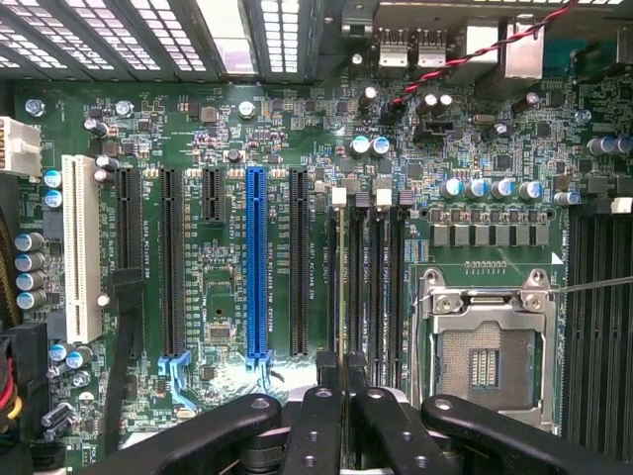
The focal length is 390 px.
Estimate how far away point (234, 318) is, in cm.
19.4
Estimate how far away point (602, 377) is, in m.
0.204
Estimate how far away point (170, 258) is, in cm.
18.7
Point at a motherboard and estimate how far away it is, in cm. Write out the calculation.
Position in the image: (233, 232)
Opposite edges: (29, 276), (567, 252)
Size in pixels = √((567 - 29)² + (276 - 252)²) = 539 px
True size ≈ 26.8 cm
Depth = focal length × true size / size in pixels = 390 × 26.8 / 539 = 19.4 cm
